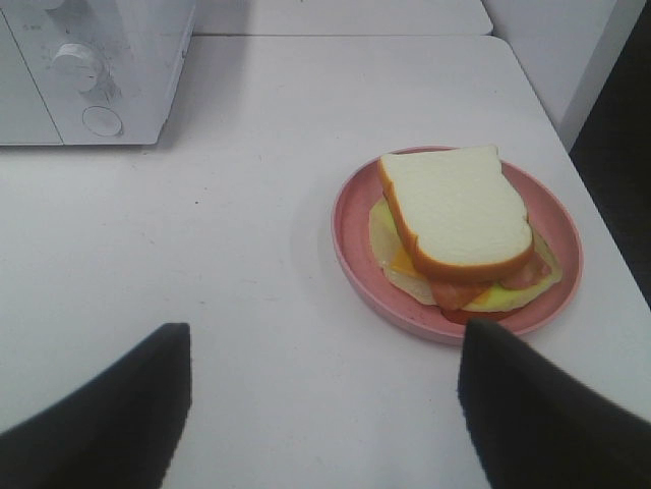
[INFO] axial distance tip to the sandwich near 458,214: 28.0 centimetres
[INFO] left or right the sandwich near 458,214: right
